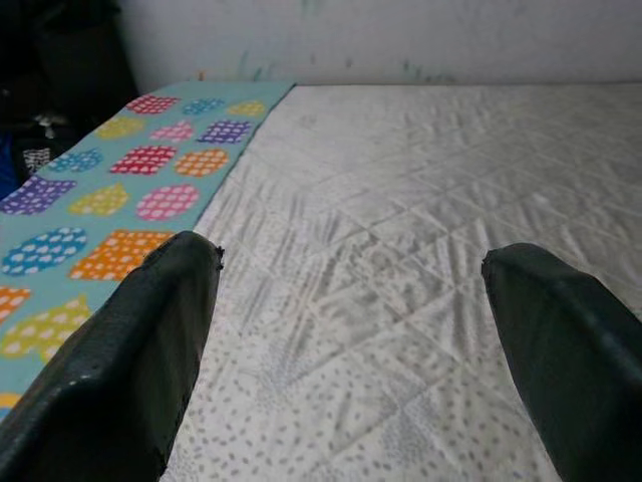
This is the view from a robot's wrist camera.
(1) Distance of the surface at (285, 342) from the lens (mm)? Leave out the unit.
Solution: 524
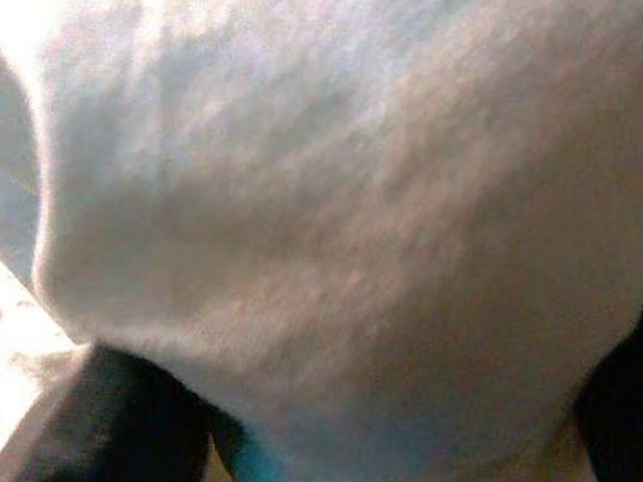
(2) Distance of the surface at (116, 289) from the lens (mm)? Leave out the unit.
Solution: 61
